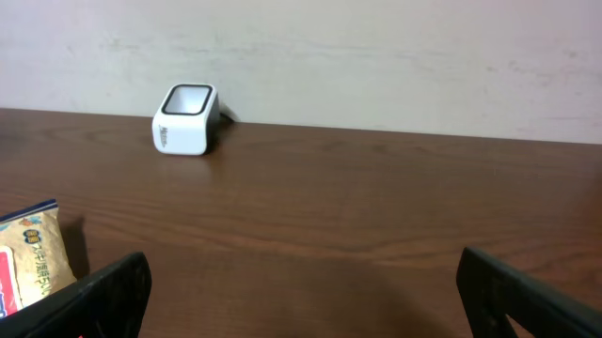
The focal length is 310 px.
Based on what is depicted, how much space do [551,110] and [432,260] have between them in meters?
0.445

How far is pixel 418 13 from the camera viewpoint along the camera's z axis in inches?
19.47

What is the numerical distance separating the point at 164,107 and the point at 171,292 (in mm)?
322

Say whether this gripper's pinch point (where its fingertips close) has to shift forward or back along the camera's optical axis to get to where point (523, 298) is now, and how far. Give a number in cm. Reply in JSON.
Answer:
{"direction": "back", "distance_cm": 2.6}

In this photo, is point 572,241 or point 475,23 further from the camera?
point 475,23

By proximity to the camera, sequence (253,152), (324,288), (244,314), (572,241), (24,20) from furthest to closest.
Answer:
(24,20)
(253,152)
(572,241)
(324,288)
(244,314)

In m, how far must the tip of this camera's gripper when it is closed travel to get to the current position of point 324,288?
0.206

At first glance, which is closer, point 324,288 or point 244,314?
point 244,314

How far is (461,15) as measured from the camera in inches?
19.30

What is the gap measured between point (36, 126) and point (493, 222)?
795 millimetres

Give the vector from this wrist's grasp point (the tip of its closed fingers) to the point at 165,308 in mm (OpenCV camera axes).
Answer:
(-116, 88, 169)

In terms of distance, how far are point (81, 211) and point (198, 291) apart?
209 millimetres

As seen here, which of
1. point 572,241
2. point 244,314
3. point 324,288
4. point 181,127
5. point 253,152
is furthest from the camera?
point 253,152

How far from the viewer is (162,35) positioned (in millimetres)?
555

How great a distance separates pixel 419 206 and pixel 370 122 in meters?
0.243

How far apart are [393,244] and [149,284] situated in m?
0.289

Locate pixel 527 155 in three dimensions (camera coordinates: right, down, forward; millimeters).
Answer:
(398, -21, 526)

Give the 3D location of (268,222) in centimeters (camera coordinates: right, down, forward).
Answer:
(-3.5, 6.5, 36.4)

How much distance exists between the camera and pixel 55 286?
24.9cm

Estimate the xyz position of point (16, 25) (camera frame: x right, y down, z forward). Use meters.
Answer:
(-0.534, -0.269, 0.575)

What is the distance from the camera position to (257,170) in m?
0.465

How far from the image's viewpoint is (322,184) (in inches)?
17.11

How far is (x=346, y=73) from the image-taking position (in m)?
0.553

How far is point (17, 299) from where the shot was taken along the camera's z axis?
0.238 metres

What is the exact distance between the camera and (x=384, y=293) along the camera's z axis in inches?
11.07

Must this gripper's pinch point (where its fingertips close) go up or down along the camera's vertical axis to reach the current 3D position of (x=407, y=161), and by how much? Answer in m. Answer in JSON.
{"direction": "up", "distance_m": 0.046}

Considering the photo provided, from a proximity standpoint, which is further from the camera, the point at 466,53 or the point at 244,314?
the point at 466,53
